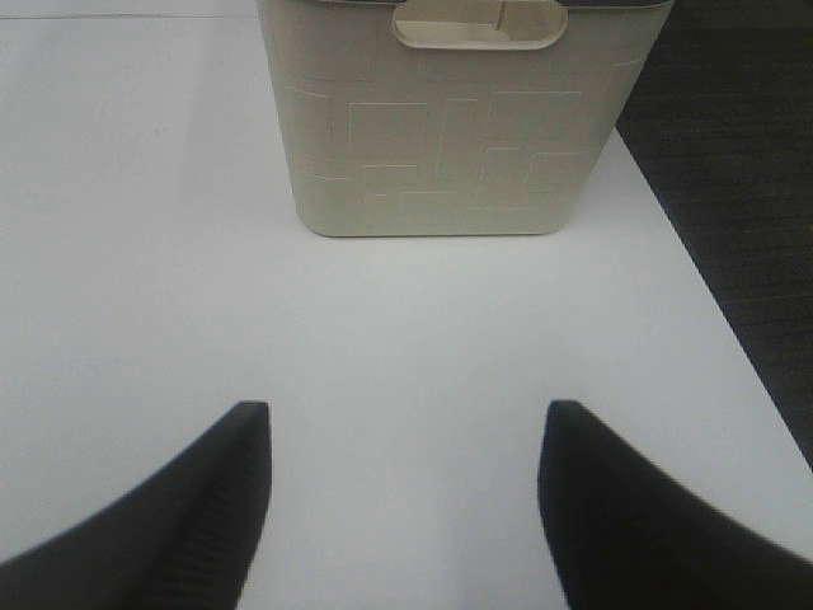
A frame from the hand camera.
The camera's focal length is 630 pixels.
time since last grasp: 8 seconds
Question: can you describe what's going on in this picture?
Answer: a beige container with a cut-out handle and a pattern of raised lines sits on a plain white surface, with something black along its top edge. two dark, blurry gripper fingers reach in from the bottom, and there's a dark area off to the right. nothing is being held right now.

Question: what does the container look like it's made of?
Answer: plastic, by the look of it

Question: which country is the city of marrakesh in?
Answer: marrakesh is in morocco.

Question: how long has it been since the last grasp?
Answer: it's been 8 seconds since the last grasp.

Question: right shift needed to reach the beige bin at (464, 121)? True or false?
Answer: true

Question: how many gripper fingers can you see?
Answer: two

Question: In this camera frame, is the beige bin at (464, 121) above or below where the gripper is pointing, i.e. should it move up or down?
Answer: Move up in the image.

